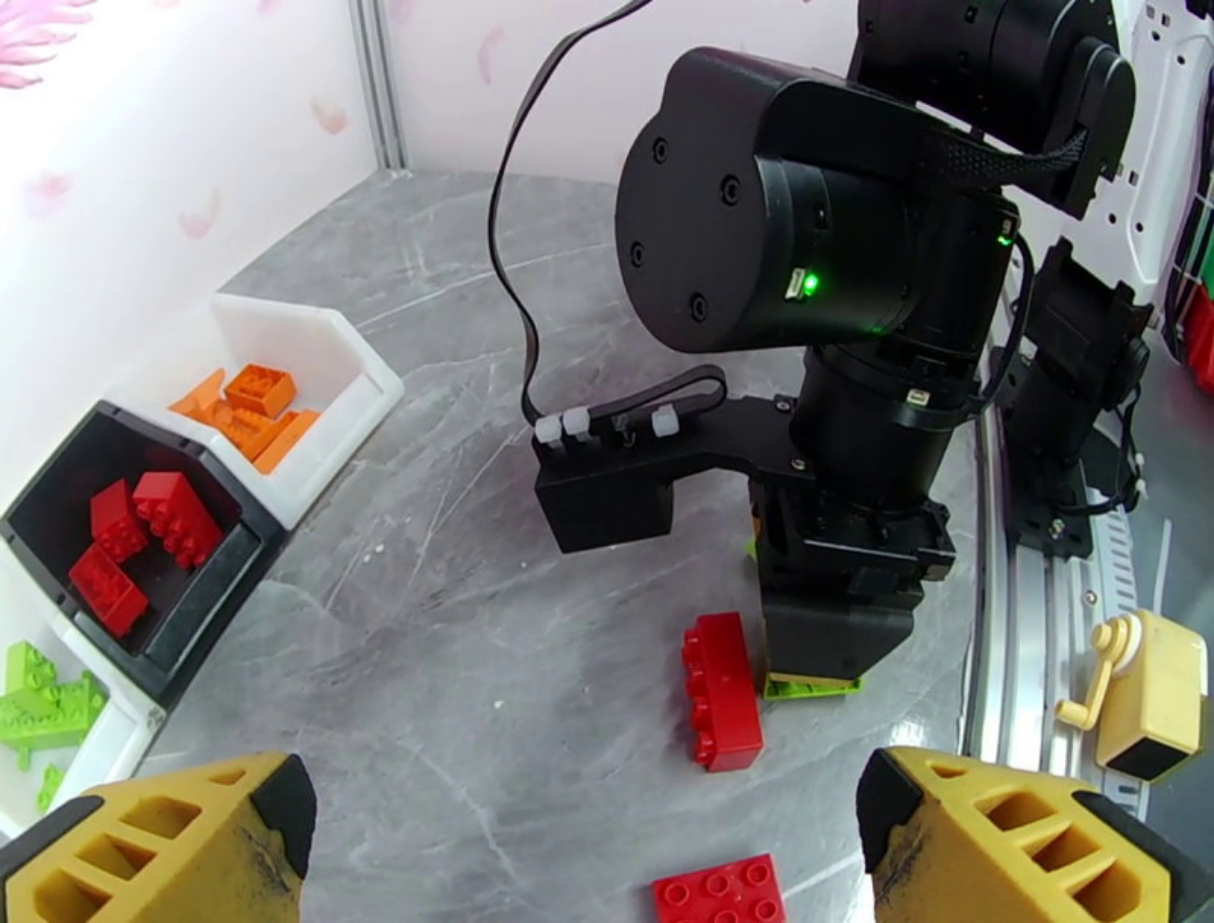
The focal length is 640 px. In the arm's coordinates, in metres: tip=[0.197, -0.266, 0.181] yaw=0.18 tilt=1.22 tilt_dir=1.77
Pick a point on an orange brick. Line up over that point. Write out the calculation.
Orange brick: pixel (263, 389)
Where the gripper would land: (615, 889)
Error right in the picture ≈ -0.235 m
Error up in the picture ≈ 0.293 m
Picture right, in the arm's axes = (cos(yaw), sin(yaw)) = (cos(0.18), sin(0.18)) = (0.984, 0.179)
Picture up, in the arm's axes = (-sin(yaw), cos(yaw)) = (-0.179, 0.984)
Move = error right × picture right + error up × picture up = -0.235 × (0.984, 0.179) + 0.293 × (-0.179, 0.984) = (-0.284, 0.246) m
New position = tip + move = (0.197, -0.266) + (-0.284, 0.246) = (-0.087, -0.020) m
Distance to move = √((-0.284)² + 0.246²) = 0.376 m
Lined up to begin with (within 0.02 m)? 0.376 ≥ 0.02, so no
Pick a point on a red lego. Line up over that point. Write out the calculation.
Red lego: pixel (727, 726)
Where the gripper would land: (615, 889)
Error right in the picture ≈ 0.046 m
Error up in the picture ≈ 0.063 m
Picture right, in the arm's axes = (cos(yaw), sin(yaw)) = (cos(0.18), sin(0.18)) = (0.984, 0.179)
Picture up, in the arm's axes = (-sin(yaw), cos(yaw)) = (-0.179, 0.984)
Move = error right × picture right + error up × picture up = 0.046 × (0.984, 0.179) + 0.063 × (-0.179, 0.984) = (0.034, 0.070) m
New position = tip + move = (0.197, -0.266) + (0.034, 0.070) = (0.231, -0.196) m
Distance to move = √(0.034² + 0.070²) = 0.078 m
Lined up to begin with (within 0.02 m)? 0.078 ≥ 0.02, so no
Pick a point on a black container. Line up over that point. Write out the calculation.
Black container: pixel (191, 603)
Where the gripper would land: (615, 889)
Error right in the picture ≈ -0.209 m
Error up in the picture ≈ 0.113 m
Picture right, in the arm's axes = (cos(yaw), sin(yaw)) = (cos(0.18), sin(0.18)) = (0.984, 0.179)
Picture up, in the arm's axes = (-sin(yaw), cos(yaw)) = (-0.179, 0.984)
Move = error right × picture right + error up × picture up = -0.209 × (0.984, 0.179) + 0.113 × (-0.179, 0.984) = (-0.226, 0.074) m
New position = tip + move = (0.197, -0.266) + (-0.226, 0.074) = (-0.029, -0.192) m
Distance to move = √((-0.226)² + 0.074²) = 0.238 m
Lined up to begin with (within 0.02 m)? 0.238 ≥ 0.02, so no
